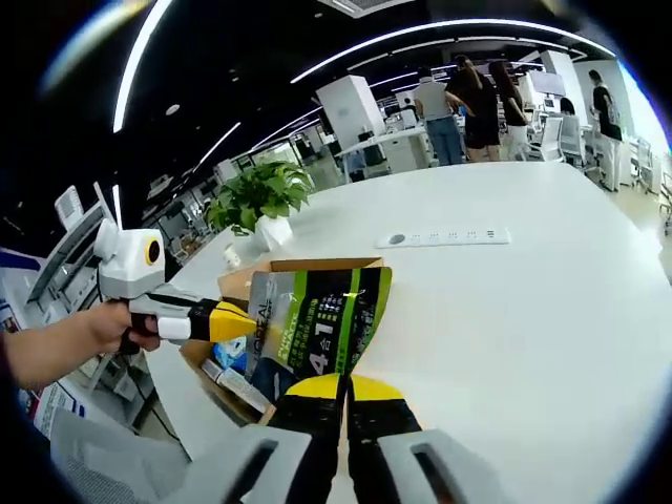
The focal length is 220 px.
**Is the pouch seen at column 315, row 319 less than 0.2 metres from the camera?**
Yes

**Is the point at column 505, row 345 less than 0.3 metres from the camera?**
Yes

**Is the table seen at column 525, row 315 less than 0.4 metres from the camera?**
Yes

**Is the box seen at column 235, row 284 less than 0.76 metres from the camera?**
Yes

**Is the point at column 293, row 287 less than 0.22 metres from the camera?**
Yes

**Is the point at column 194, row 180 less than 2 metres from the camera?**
No

